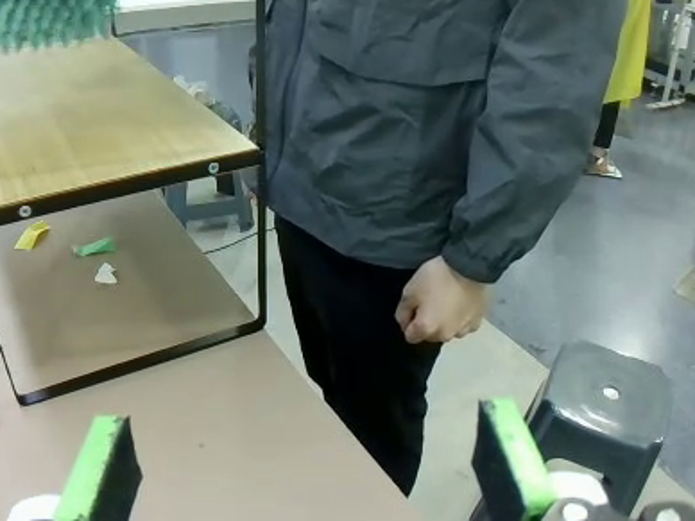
The grey jacket at (x=457, y=59) is less than 100 centimeters from camera, true? Write 1 for yes and 0 for no. Answer: 1
i need the depth for point (x=690, y=308) Answer: About 198.4 centimeters.
Judging by depth only, is point (x=486, y=63) nearer to the viewer than point (x=550, y=409)? Write 1 for yes and 0 for no. Answer: 1
